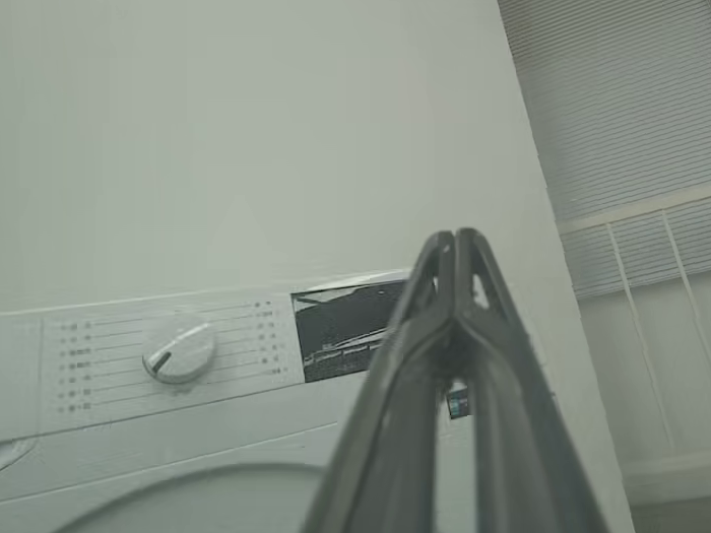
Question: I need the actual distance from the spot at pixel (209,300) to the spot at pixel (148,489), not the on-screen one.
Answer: They're about 15 centimetres apart.

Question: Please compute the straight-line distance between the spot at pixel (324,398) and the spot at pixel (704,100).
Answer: 111 centimetres

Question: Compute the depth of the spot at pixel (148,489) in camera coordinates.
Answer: Roughly 44 centimetres from the viewpoint.

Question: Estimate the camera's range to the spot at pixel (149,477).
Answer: It's about 44 centimetres away.

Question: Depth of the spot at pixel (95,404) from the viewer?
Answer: Estimated at 44 centimetres.

